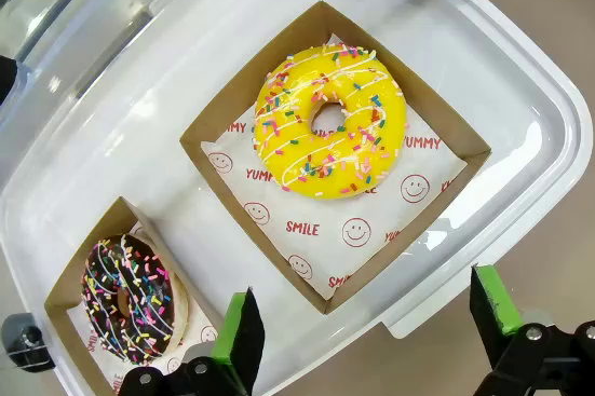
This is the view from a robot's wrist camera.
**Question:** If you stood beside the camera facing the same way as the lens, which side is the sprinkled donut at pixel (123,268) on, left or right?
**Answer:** left

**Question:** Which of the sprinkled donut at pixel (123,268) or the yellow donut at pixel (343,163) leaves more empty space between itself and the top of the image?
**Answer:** the sprinkled donut

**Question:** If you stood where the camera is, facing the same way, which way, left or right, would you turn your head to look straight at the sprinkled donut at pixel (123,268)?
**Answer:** left

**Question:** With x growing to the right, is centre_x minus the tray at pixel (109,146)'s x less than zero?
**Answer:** no

